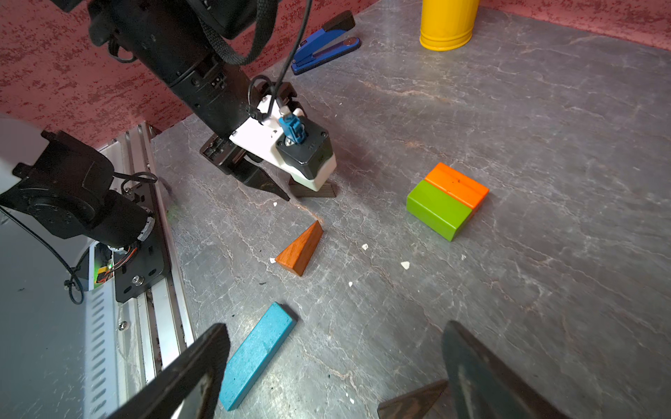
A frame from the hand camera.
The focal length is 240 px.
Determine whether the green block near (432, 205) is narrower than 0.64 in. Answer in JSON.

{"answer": false}

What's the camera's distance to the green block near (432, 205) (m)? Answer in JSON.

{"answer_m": 0.254}

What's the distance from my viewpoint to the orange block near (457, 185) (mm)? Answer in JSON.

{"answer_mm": 258}

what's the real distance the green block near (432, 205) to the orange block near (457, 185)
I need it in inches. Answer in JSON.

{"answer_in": 1.5}

